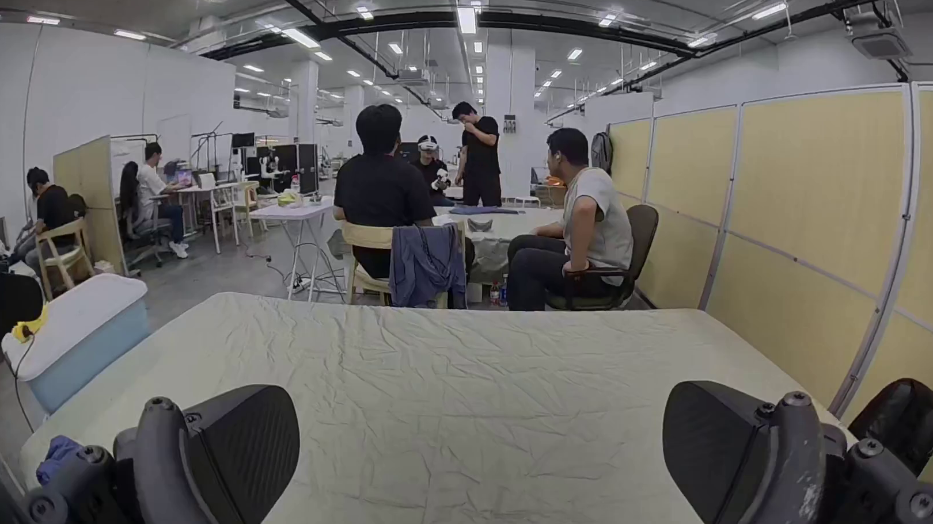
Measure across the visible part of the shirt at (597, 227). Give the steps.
Real size ≈ 43.8 cm
Endpoints: (597, 168), (597, 266)
Size in the image = 266 − 168 = 98 px
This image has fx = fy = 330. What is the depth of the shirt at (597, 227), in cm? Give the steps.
Distance from the camera = focal length × real size ÷ size in the image = 330 × 43.8 ÷ 98 = 147.5 cm
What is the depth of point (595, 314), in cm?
110.5
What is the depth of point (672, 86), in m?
7.650
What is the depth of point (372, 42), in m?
6.760
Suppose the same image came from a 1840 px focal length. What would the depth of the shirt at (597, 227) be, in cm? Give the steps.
Distance from the camera = focal length × real size ÷ size in the image = 1840 × 43.8 ÷ 98 = 822.4 cm
